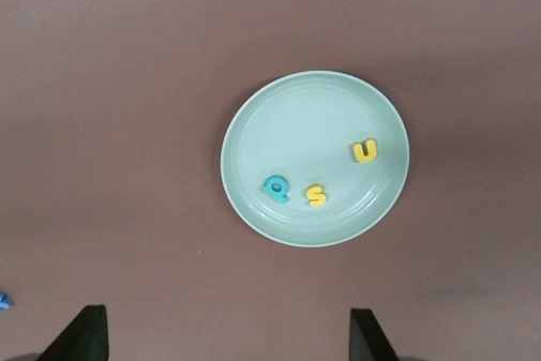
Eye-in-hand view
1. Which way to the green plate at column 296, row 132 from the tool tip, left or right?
right
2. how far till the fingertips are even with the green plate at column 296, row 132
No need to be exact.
29 cm
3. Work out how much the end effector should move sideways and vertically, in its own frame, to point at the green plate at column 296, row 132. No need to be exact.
right 5 cm and up 6 cm
